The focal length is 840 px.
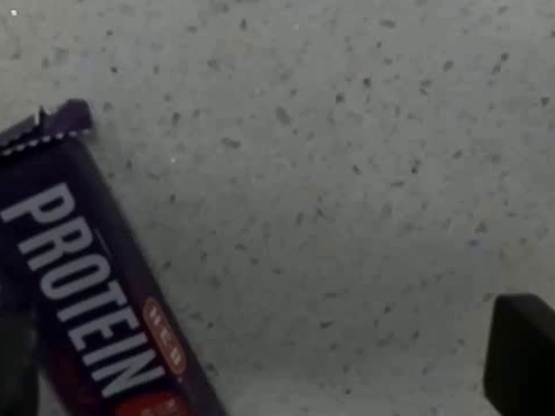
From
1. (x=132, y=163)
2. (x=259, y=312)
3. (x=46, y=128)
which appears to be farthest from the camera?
(x=259, y=312)

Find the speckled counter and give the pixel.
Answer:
[395, 6]

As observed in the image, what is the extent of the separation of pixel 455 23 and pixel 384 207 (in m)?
0.046

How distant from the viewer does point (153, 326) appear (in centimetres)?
20.2

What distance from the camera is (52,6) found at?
186 mm

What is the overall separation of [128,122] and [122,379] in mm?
64

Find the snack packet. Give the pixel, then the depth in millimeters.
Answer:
(114, 329), 200 millimeters

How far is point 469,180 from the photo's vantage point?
0.220 metres

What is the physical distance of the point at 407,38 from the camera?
0.204m

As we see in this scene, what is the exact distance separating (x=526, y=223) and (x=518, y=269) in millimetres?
13

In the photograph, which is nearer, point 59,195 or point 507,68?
point 59,195

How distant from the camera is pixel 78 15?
18.8 cm

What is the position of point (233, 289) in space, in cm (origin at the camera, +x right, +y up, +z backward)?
(-1.2, -2.1, -22.1)

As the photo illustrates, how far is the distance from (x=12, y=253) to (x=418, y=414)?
12.5 centimetres

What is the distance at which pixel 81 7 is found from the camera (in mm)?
187

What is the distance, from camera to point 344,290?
0.743ft

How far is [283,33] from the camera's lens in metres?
0.198

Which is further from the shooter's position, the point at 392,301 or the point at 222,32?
the point at 392,301

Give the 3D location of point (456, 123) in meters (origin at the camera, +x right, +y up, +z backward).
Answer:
(0.041, 0.020, -0.214)
